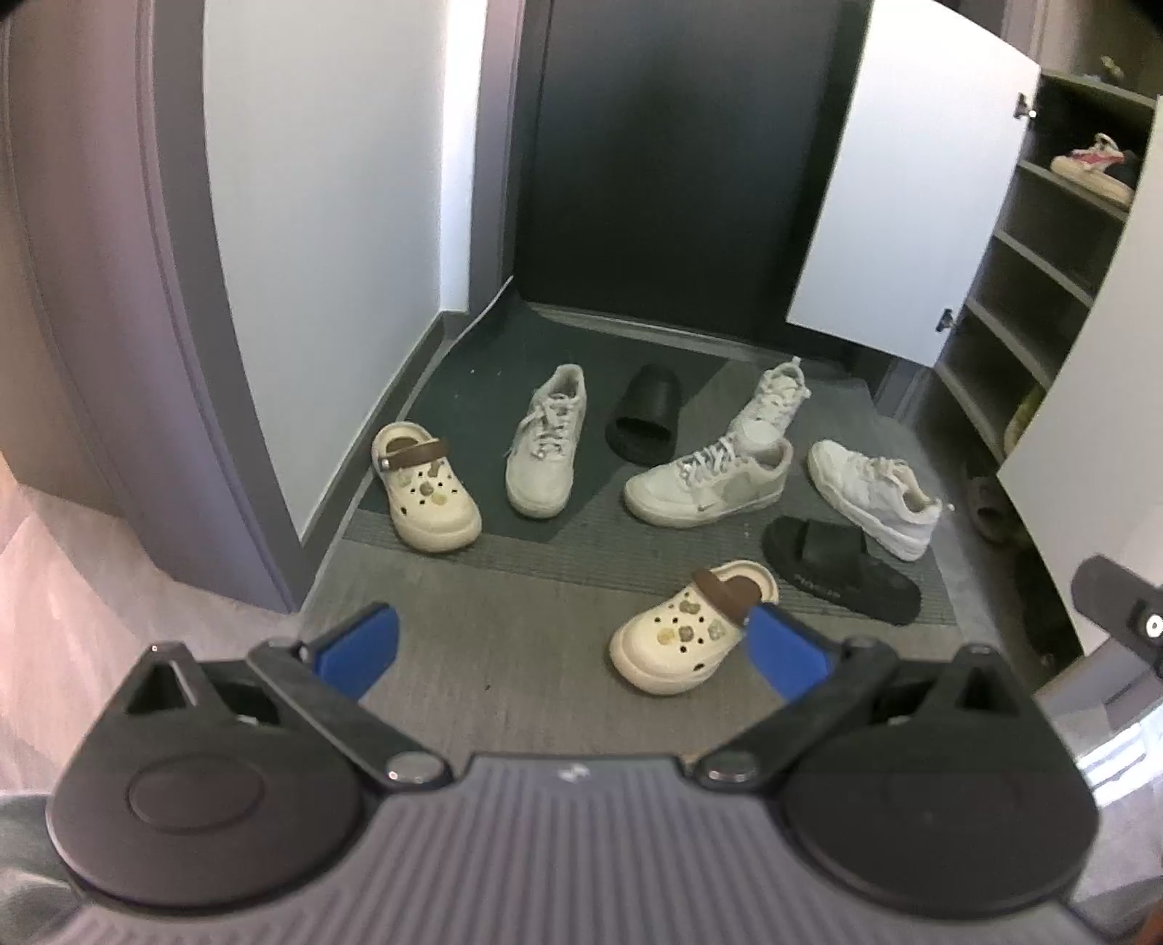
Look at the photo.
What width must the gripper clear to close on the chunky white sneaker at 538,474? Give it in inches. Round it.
4 inches

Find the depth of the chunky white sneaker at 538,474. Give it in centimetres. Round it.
78 centimetres

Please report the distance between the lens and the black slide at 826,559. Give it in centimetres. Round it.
73 centimetres

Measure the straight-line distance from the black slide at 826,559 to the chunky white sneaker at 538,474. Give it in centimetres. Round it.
44 centimetres

